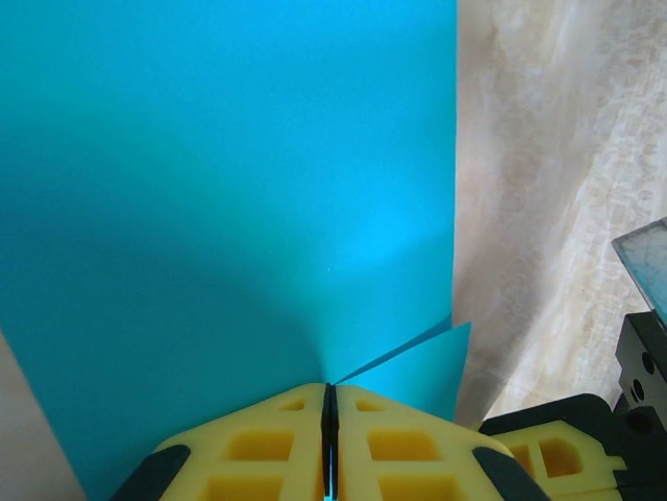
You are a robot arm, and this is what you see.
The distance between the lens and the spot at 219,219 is 69 mm.
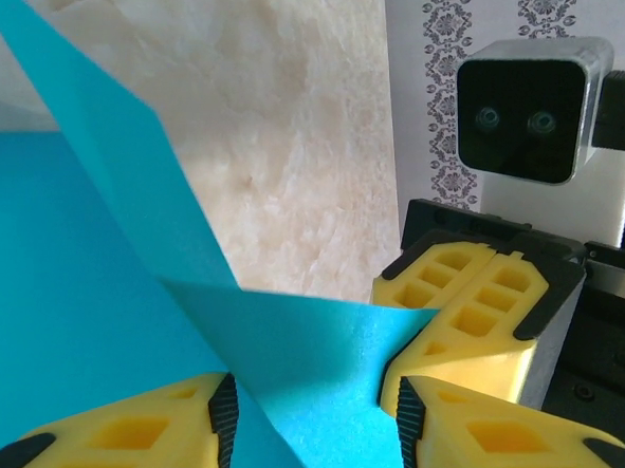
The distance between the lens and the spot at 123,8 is 196 mm.
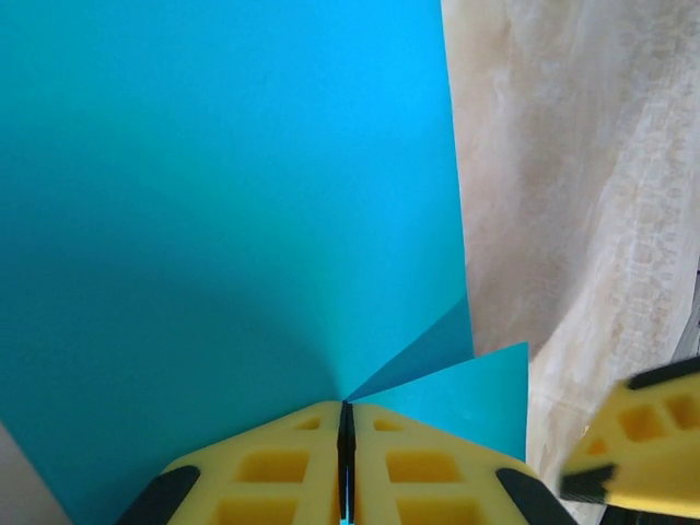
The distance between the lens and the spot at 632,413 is 132 mm.
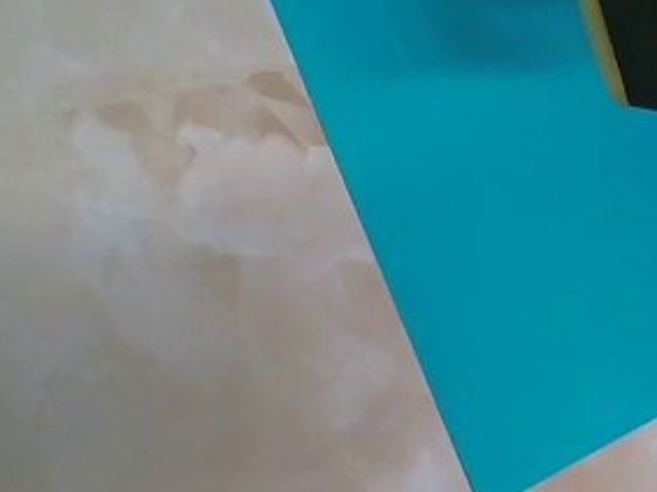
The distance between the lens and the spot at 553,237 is 246 mm.
